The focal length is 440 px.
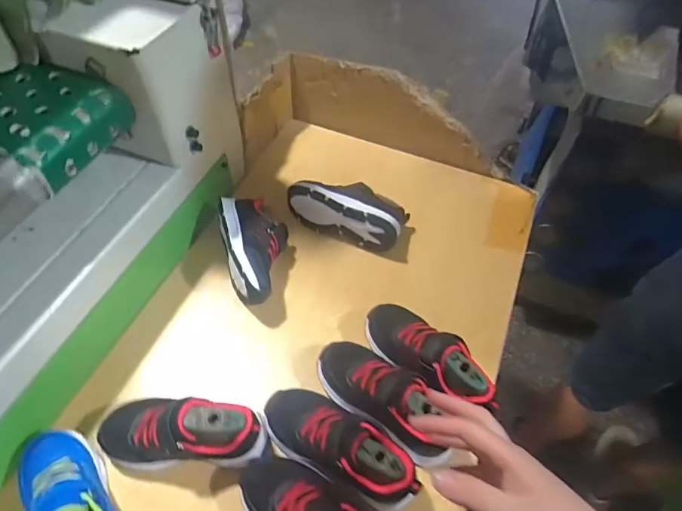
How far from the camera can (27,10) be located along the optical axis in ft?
1.558

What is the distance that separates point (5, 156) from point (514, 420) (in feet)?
4.140

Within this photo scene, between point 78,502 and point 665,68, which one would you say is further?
point 665,68

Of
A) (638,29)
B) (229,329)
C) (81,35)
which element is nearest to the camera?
(81,35)

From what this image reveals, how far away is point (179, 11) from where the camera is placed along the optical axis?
495mm

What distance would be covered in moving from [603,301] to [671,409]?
1.154 ft

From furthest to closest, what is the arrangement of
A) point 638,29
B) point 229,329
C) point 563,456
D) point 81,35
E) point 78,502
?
point 563,456, point 638,29, point 229,329, point 81,35, point 78,502

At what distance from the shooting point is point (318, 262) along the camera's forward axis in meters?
0.665

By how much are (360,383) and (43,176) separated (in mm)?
401

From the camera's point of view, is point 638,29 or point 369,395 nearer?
point 369,395

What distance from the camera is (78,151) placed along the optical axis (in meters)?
0.467

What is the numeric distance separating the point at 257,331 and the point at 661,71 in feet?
2.272

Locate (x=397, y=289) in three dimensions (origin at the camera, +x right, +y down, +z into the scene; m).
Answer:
(0.084, 0.052, 0.661)

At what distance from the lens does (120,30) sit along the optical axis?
0.469 metres

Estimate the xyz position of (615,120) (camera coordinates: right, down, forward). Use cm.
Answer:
(53.4, -26.3, 86.9)

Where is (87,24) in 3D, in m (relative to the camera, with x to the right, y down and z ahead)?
(-0.280, -0.255, 0.475)

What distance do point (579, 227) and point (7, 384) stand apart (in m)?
1.250

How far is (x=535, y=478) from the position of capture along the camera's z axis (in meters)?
0.333

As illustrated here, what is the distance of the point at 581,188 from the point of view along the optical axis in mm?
1126

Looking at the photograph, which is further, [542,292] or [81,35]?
[542,292]

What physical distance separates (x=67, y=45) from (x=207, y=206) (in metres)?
0.277

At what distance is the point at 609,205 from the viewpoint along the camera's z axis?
105.1cm

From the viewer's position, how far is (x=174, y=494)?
475 mm
